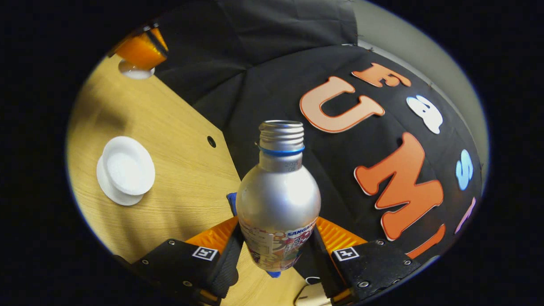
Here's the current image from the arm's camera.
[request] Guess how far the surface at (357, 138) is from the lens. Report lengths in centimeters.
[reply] The surface at (357, 138) sits about 42.1 centimeters away.
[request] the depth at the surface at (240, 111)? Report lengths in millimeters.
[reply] It's about 655 millimeters away.
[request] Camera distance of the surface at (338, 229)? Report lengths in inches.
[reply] The camera is 3.7 inches from the surface at (338, 229).
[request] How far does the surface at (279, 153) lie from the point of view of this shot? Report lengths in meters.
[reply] Around 0.078 meters.
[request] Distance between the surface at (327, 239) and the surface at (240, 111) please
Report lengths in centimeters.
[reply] My estimate is 67.7 centimeters.
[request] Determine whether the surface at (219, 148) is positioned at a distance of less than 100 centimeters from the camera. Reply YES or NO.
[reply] YES
